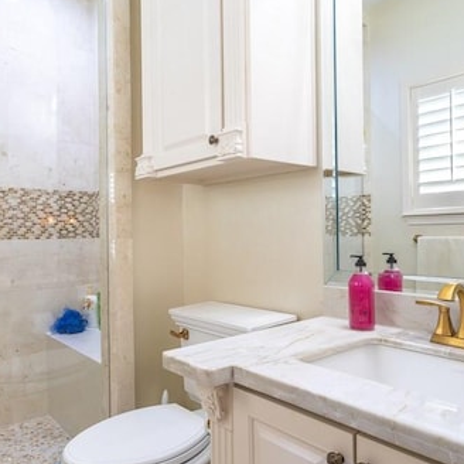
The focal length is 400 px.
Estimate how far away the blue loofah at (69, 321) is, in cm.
214.3
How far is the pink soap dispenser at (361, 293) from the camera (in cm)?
111.0
